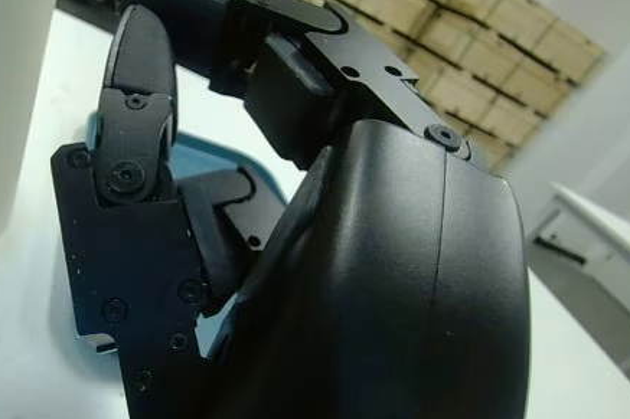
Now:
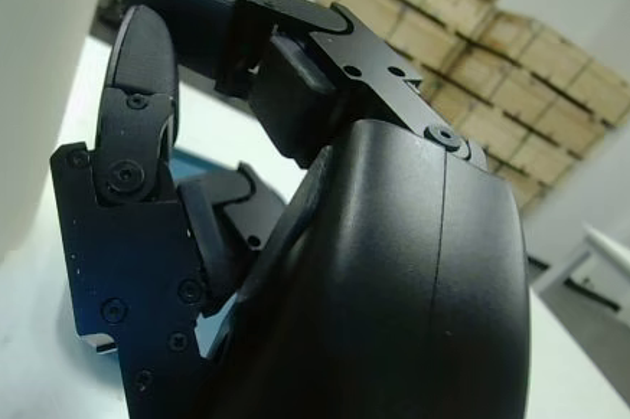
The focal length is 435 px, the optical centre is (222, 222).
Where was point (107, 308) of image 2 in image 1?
on the gripper
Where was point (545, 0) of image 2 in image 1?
out of view
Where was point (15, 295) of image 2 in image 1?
out of view
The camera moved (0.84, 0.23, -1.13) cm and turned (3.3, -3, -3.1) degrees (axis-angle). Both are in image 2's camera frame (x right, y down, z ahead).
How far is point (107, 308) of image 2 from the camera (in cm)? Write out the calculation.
Same point in image 1: it moves with the camera, so can't triangulate
Depth by eye ≈ 7.5 cm
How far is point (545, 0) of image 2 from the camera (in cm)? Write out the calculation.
Same point in image 1: out of view, so can't triangulate
Depth by eye ≈ 277.6 cm
